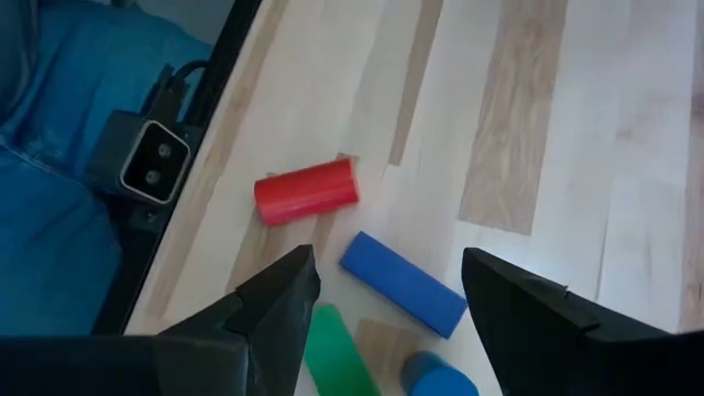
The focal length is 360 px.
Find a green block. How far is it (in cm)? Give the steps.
Location: (333, 359)
Opposite edges: (310, 370), (355, 347)
Size in the image = √((355 − 310)² + (370 − 347)²) = 51 px
True size ≈ 2.8 cm
Distance = focal length × true size / size in the image = 360 × 2.8 / 51 = 19.8 cm
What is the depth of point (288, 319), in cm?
7.9
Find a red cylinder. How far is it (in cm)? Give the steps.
Location: (301, 193)
Opposite edges: (256, 205), (354, 180)
Size in the image = √((354 − 256)² + (205 − 180)²) = 101 px
True size ≈ 5.9 cm
Distance = focal length × true size / size in the image = 360 × 5.9 / 101 = 21.0 cm
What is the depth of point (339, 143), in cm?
24.8
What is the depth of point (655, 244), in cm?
21.5
